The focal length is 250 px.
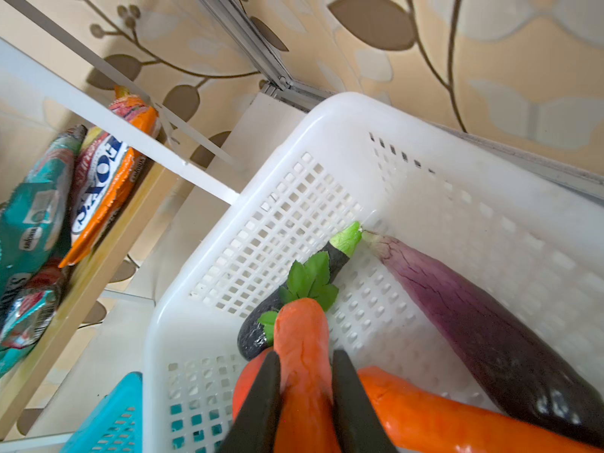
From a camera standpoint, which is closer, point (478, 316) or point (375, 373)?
point (478, 316)

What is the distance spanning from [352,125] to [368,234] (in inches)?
3.61

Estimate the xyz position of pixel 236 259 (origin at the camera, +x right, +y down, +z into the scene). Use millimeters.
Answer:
(-58, 28, 231)

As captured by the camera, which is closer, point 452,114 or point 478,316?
point 478,316

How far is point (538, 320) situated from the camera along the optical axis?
0.13 m

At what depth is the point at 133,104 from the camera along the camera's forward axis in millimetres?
246

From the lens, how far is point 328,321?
23.5cm

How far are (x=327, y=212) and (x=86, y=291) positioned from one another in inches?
7.92

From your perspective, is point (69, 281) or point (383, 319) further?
point (69, 281)

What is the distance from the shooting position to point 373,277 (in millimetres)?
226

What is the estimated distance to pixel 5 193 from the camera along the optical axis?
1.424 ft

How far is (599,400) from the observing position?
108 mm

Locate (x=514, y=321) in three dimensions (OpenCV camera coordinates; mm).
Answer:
(112, 47, 132)

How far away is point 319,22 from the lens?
305mm

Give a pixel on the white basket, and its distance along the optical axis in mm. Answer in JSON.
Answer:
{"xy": [367, 129], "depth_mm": 166}

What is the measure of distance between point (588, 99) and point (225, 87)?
52.7cm

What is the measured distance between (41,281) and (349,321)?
262 mm

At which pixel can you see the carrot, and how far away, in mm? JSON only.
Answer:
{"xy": [300, 325], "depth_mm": 101}

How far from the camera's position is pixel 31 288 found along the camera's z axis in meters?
0.21
